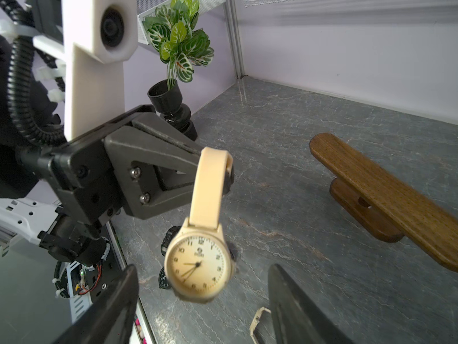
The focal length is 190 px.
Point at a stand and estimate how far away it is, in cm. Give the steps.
Location: (401, 202)
Opposite edges: (373, 236), (407, 184)
Span in the image = sqrt((407 - 373)^2 + (236 - 184)^2) = 62 px
Actual span ≈ 9.2 cm
Depth = focal length * actual span / span in the image = 190 * 9.2 / 62 = 28.2 cm
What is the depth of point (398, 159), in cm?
39.6
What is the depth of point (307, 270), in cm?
32.2
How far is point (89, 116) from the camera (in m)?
0.11
